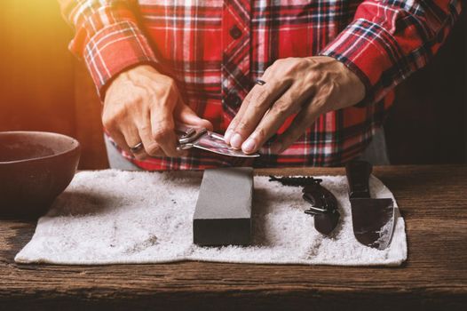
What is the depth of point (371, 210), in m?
0.766
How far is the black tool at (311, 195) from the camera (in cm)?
82.0
